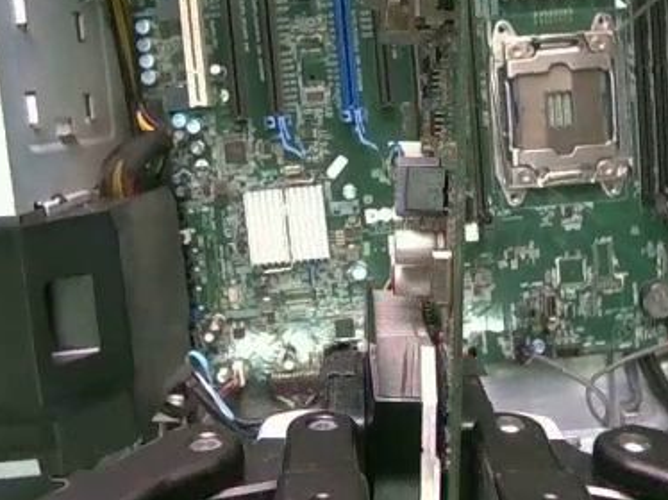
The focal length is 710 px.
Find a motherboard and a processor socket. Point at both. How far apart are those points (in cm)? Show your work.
Motherboard: at (320, 131), depth ≈ 39.3 cm
Processor socket: at (559, 104), depth ≈ 39.1 cm
Difference across the image ≈ 13.4 cm
Depth difference = 39.3 − 39.1 = 0.2 cm
Distance = √(difference across the image² + depth difference²) = √(13.4² + 0.2²) = 13.4 cm
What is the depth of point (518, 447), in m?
0.10
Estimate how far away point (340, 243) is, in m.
0.40
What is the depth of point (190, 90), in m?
0.38
